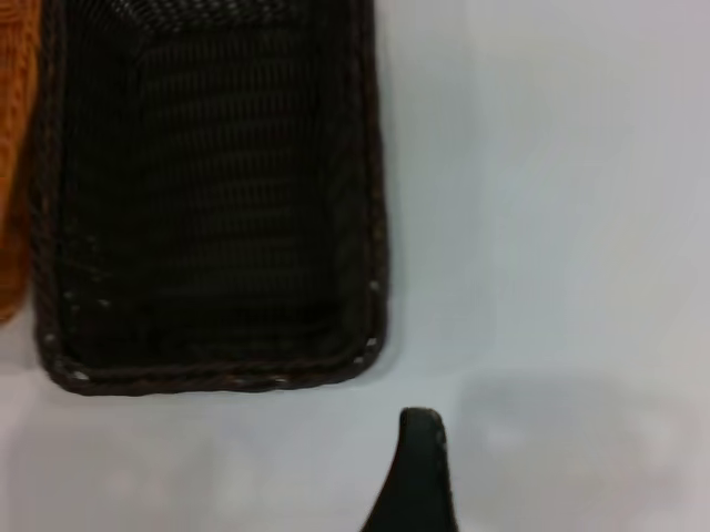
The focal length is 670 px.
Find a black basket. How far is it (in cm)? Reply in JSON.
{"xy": [211, 200], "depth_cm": 49.3}
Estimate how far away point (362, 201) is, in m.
0.388
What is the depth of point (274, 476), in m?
0.455
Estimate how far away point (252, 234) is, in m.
0.485
